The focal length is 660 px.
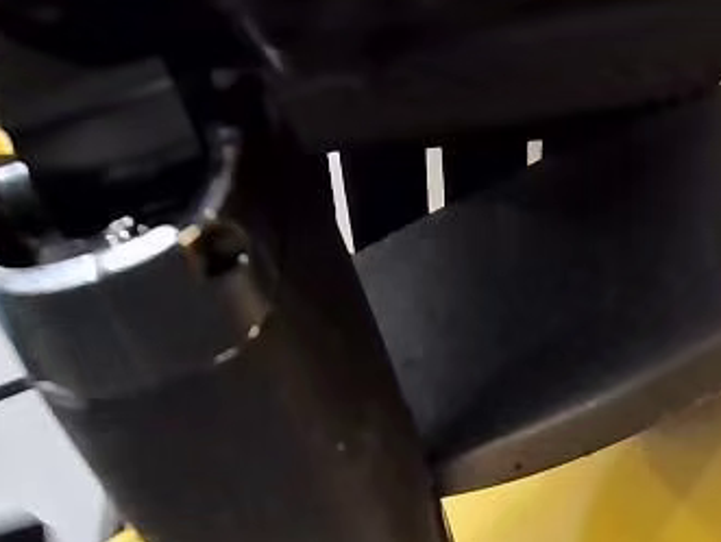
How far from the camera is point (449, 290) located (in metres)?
0.08

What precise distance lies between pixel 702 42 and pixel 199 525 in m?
0.07

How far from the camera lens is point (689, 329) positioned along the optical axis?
0.07m

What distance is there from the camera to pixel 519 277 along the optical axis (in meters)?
0.08

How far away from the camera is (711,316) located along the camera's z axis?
0.232ft

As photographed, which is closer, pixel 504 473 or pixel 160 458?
pixel 160 458

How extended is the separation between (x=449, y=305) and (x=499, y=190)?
0.02m

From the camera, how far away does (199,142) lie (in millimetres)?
60

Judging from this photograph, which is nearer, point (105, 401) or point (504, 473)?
point (105, 401)

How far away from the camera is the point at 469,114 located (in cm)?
6.4

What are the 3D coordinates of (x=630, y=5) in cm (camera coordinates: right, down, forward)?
(2.1, -2.0, 5.4)

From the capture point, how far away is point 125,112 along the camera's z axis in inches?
2.35

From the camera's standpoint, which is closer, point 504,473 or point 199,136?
point 199,136

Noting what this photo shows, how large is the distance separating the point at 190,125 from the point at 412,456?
4.2 cm

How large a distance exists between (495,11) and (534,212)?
0.03 m

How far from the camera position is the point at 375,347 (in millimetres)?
69

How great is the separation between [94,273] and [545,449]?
0.192 feet

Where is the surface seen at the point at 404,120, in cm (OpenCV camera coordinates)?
(0.4, -1.4, 6.5)

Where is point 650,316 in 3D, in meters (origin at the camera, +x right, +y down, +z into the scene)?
(0.033, 0.005, 0.073)

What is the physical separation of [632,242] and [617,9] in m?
0.03

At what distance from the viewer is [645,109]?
74mm
